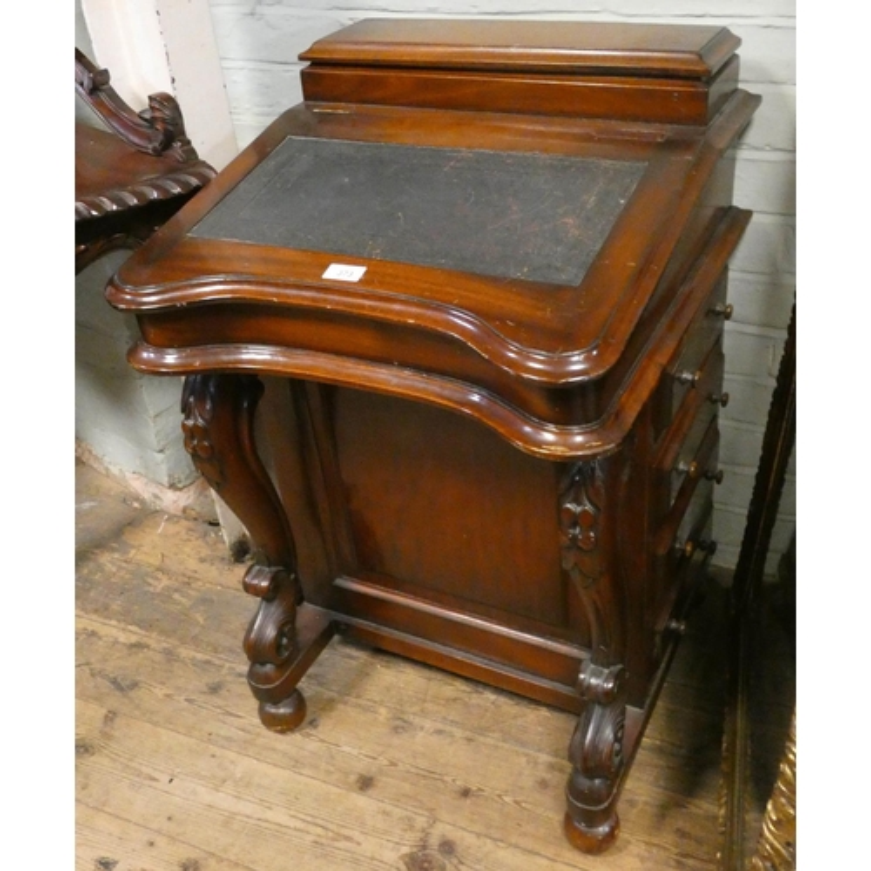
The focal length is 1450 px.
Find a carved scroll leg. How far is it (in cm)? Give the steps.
Pixel: (269, 533)
Opposite edges: (213, 373), (300, 722)
Apparent size = √((300 − 213)² + (722 − 373)²) = 360 px
True size ≈ 45.8 cm
Depth = focal length × true size ÷ apparent size = 1450 × 45.8 ÷ 360 = 184.5 cm
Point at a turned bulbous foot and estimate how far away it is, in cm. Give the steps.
Pixel: (591, 835)
Opposite edges: (565, 831), (615, 835)
Apparent size = √((615 − 565)² + (835 − 831)²) = 50 px
True size ≈ 6.1 cm
Depth = focal length × true size ÷ apparent size = 1450 × 6.1 ÷ 50 = 176.9 cm
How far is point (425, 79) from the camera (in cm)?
167.0
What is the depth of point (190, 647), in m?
2.138
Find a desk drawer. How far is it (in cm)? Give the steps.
Pixel: (688, 492)
Opposite edges: (662, 553), (715, 418)
Apparent size = √((715 − 662)² + (553 − 418)²) = 145 px
True size ≈ 17.8 cm
Depth = focal length × true size ÷ apparent size = 1450 × 17.8 ÷ 145 = 178.0 cm
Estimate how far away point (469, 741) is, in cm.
193.0
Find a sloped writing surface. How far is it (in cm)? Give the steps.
Pixel: (431, 206)
Opposite edges: (194, 227), (619, 213)
Apparent size = √((619 − 194)² + (227 − 213)²) = 425 px
True size ≈ 45.1 cm
Depth = focal length × true size ÷ apparent size = 1450 × 45.1 ÷ 425 = 153.9 cm
